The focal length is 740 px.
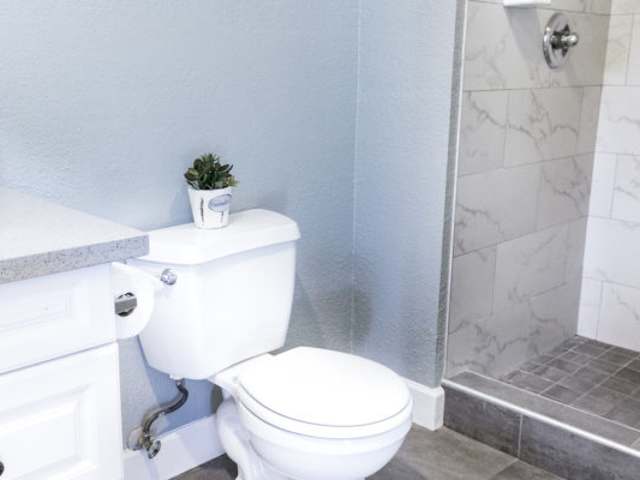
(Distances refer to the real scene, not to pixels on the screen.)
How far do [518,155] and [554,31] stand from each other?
0.41m

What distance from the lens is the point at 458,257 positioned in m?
2.24

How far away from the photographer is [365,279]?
7.97ft

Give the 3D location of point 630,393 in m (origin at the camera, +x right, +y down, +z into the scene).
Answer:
(1.03, 0.51, 2.43)

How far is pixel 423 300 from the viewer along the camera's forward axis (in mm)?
2268

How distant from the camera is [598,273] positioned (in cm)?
283

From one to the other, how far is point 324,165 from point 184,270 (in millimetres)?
724

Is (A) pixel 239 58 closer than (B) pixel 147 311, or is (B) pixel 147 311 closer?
(B) pixel 147 311

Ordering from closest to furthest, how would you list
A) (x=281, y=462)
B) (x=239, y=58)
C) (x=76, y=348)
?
(x=76, y=348) < (x=281, y=462) < (x=239, y=58)

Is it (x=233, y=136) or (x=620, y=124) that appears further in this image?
(x=620, y=124)

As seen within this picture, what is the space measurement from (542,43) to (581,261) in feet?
3.03

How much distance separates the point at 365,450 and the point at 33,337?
2.47 ft

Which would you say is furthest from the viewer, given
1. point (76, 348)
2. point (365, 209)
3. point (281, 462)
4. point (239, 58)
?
point (365, 209)

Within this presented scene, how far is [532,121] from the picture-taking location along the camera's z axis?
2381 mm

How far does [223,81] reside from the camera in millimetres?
1961

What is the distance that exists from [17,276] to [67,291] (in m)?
0.10

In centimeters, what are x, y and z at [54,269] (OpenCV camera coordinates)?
(-40, 4, 110)

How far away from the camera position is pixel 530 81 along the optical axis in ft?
7.63

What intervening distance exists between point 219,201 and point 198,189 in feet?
0.20

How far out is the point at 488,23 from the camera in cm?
212

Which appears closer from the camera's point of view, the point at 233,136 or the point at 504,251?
the point at 233,136

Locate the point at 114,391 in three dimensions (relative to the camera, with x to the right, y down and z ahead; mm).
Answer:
(-348, 257, 1246)

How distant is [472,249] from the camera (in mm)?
2282
